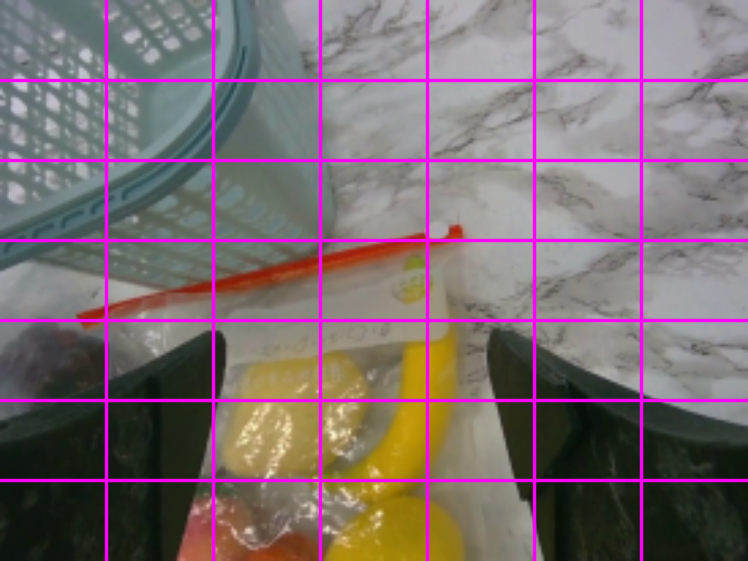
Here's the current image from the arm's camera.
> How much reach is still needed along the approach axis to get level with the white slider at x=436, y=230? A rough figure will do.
About 15 centimeters.
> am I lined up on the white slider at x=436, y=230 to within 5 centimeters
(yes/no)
No.
